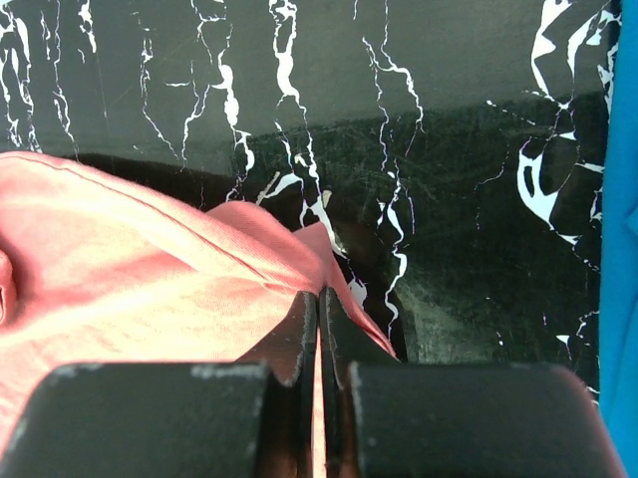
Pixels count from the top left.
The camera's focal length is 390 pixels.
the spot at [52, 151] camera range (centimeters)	26
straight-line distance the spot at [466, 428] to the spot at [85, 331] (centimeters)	30
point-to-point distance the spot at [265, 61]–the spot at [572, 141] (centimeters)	13
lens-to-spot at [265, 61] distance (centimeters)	18
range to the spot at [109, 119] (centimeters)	23
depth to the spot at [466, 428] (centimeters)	3
